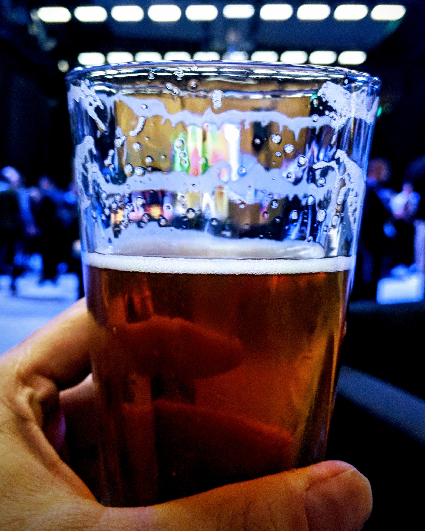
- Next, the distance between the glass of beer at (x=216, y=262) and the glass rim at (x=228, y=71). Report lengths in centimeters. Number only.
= 5.3
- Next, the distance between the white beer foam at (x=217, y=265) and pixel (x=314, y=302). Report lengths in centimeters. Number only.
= 3.0
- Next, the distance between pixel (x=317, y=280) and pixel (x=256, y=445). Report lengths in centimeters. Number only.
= 5.1
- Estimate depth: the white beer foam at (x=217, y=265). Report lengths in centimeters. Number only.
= 18.4
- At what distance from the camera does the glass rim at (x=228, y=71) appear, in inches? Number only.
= 7.2
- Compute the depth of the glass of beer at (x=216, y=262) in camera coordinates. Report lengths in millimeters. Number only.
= 184
